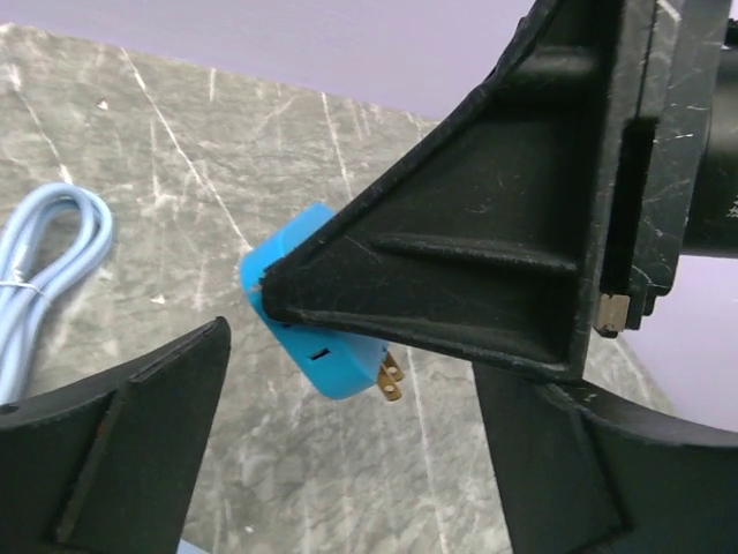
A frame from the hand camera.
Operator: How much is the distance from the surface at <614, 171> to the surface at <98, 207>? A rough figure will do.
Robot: Approximately 32 cm.
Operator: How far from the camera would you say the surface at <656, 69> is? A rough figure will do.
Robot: Approximately 8 cm.
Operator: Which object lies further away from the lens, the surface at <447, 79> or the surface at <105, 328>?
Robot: The surface at <447, 79>.
